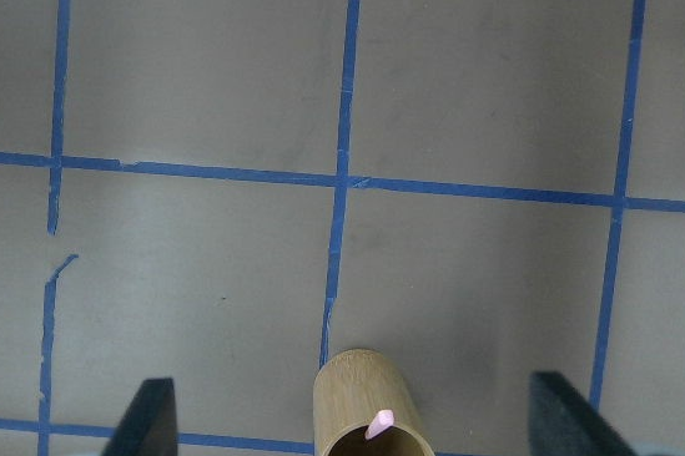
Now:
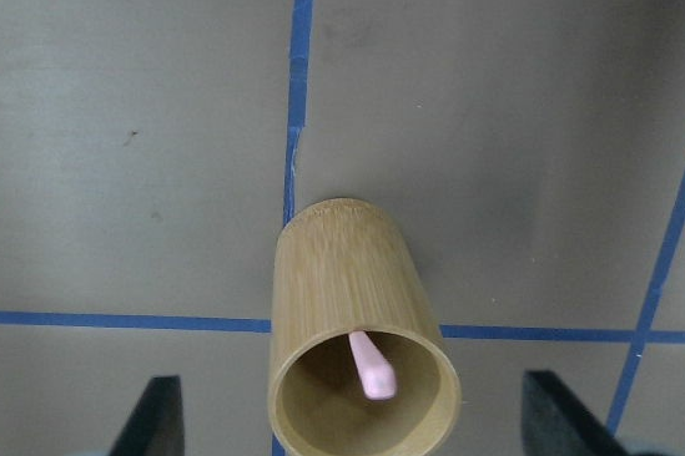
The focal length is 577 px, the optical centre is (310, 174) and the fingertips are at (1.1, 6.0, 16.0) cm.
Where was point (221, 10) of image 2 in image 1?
[286, 222]
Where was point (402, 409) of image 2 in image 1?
out of view
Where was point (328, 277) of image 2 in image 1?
[354, 395]
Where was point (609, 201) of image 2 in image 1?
[546, 357]
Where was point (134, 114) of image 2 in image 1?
[224, 285]
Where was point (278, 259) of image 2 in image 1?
[318, 389]
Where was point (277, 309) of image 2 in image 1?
[318, 419]
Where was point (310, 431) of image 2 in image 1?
out of view
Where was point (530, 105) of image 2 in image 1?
[486, 288]
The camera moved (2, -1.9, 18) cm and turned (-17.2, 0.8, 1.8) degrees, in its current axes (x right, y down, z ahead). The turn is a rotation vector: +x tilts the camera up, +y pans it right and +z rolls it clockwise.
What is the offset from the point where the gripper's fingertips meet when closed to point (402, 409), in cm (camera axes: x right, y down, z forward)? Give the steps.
Match in image 1: out of view, so can't triangulate
Depth ≈ 27.7 cm
Right of the camera = (x − centre x) × depth / focal length = (402 − 310) × 27.7 / 577 = 4.4 cm
Down from the camera = (y − centre y) × depth / focal length = (409 − 174) × 27.7 / 577 = 11.3 cm
Offset = (right, down, depth) − fingertips = (4.4, 11.3, 27.7) − (1.1, 6.0, 16.0) = (3.3, 5.3, 11.7) cm
Would closing now pinch that exact spot? no
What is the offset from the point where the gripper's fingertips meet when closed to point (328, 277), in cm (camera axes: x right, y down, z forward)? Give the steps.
Match in image 1: (354, 395)
Lens distortion: small
Corrected for the turn = (354, 395) rotated by (17.2, -0.8, -1.8) degrees = (347, 211)
Disparity in y = 211 − 277 = -66 px
Pixels from centre = 211 − 174 = 37 px
Depth = (focal length × move down − pixels from centre × move ahead) / disparity = (577 × (-1.9) − 37 × 18) / (-66) = (-1096.3 − 666) / (-66) = -1762.3 / (-66) = 26.7 cm
Right of the camera = (x − centre x) × depth / focal length = (328 − 310) × 26.7 / 577 = 0.8 cm
Down from the camera = (y − centre y) × depth / focal length = (277 − 174) × 26.7 / 577 = 4.8 cm
Offset = (right, down, depth) − fingertips = (0.8, 4.8, 26.7) − (1.1, 6.0, 16.0) = (-0.3, -1.2, 10.7) cm
Would closing now pinch that exact spot? no
